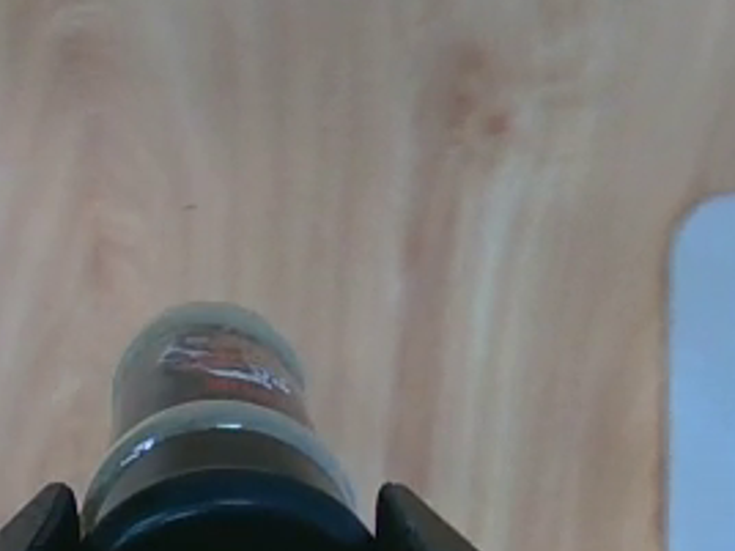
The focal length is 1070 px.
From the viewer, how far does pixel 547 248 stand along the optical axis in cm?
31.7

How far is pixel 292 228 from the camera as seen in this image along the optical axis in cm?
29.6

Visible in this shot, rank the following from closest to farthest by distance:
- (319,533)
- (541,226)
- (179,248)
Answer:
1. (319,533)
2. (179,248)
3. (541,226)

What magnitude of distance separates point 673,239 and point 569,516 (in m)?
0.09

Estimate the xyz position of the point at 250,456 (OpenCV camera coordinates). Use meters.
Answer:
(-0.014, 0.022, 0.127)

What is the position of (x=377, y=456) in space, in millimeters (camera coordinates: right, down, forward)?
(2, 53, 310)

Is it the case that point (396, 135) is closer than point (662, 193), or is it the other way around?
point (396, 135)

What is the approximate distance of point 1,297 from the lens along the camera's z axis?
27.6 cm

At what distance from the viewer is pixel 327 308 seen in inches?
11.87

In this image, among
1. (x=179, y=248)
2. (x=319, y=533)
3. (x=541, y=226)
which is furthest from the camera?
(x=541, y=226)

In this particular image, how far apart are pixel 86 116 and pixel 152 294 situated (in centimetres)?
5.1

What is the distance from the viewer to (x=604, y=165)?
31.9 centimetres

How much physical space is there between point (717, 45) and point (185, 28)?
0.15 m

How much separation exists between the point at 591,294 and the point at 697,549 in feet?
0.27

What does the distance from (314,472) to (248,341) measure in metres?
0.08

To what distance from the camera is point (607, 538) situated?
33.3cm

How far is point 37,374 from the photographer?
28.1cm

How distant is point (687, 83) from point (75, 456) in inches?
8.07

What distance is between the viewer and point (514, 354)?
1.044 ft

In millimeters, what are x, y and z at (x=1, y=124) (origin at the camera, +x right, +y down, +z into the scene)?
(-96, -40, 272)

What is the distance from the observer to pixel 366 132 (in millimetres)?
299

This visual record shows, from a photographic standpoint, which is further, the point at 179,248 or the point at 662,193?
the point at 662,193

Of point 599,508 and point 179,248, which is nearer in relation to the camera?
point 179,248
